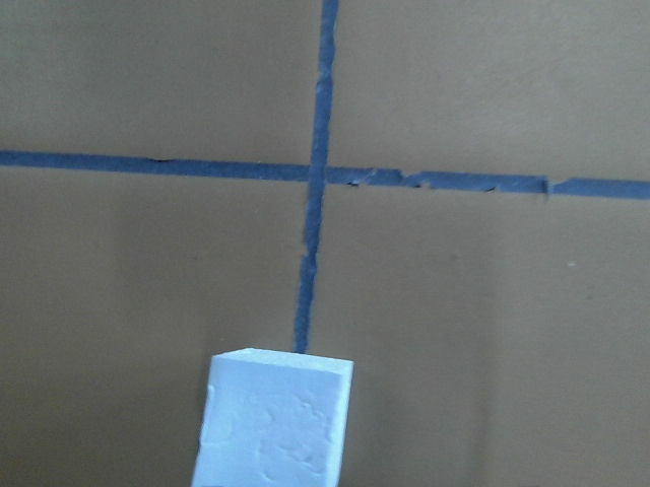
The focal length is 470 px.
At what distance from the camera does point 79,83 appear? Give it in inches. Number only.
11.5
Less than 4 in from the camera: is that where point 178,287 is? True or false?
false
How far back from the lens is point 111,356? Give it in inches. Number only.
10.7
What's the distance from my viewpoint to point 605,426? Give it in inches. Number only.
9.4
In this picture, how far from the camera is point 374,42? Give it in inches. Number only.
10.8
